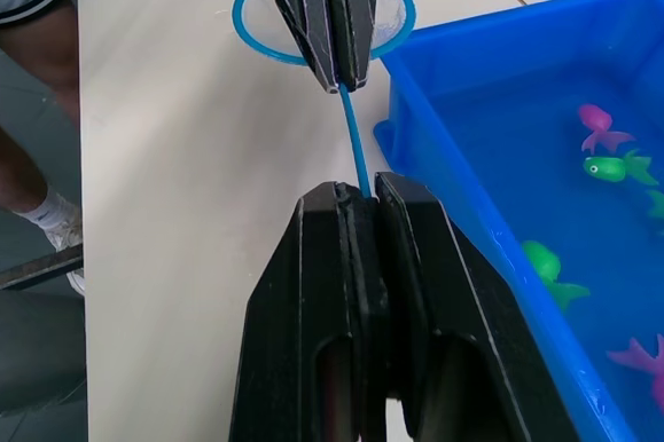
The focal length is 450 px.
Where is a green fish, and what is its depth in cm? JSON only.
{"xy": [612, 170], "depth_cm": 24.9}
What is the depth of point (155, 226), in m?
0.260
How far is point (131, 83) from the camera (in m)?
0.331
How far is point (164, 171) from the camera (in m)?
0.282
